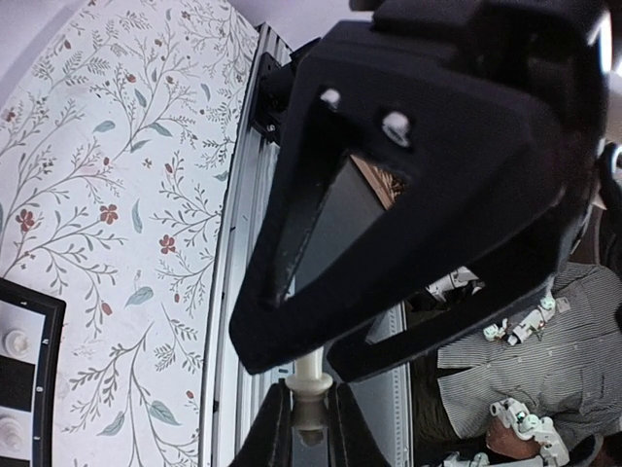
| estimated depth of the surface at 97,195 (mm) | 235 |
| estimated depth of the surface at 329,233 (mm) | 555 |
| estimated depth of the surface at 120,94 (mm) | 275 |
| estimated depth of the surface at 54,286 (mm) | 186 |
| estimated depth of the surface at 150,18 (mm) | 327 |
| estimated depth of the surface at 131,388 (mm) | 211 |
